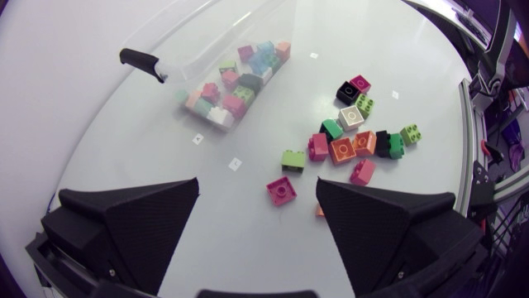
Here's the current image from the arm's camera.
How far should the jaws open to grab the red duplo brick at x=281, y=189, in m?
0.035m
